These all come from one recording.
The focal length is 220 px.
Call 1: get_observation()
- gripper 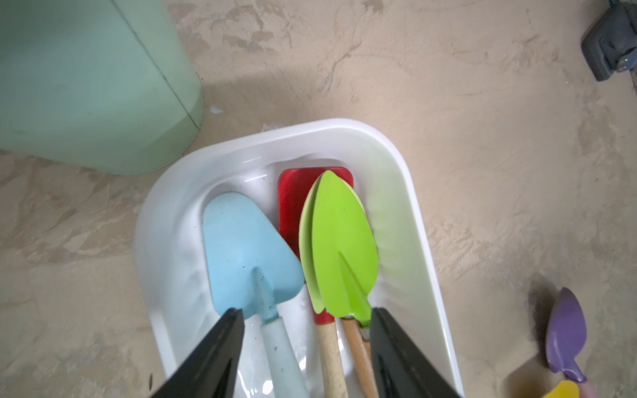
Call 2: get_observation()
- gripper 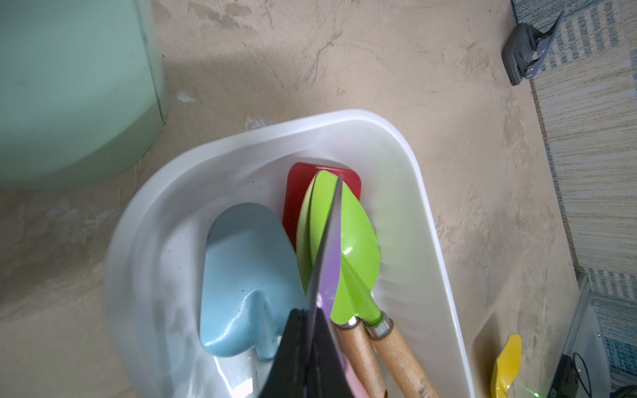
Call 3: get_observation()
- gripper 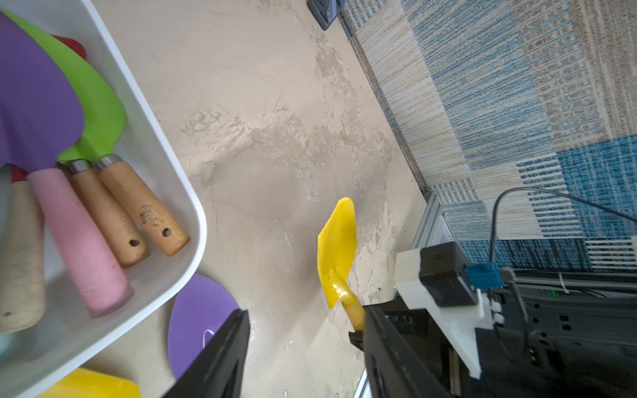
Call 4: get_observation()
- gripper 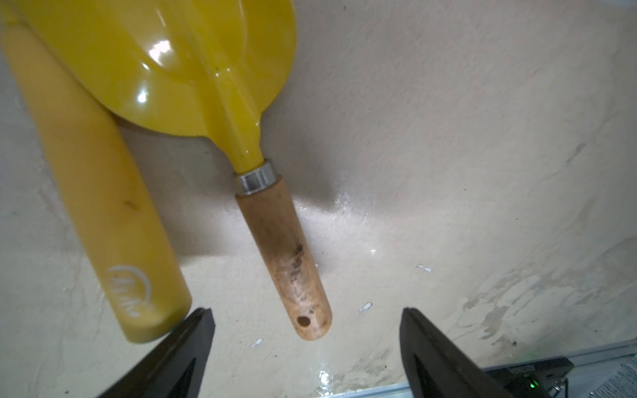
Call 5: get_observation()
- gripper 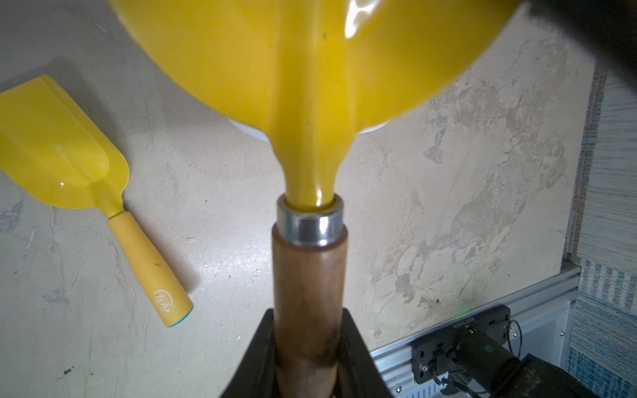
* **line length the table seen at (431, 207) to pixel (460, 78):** 156mm.
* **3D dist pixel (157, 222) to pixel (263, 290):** 126mm.
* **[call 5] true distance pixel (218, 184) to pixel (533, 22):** 453mm.
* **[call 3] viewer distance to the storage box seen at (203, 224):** 177mm.
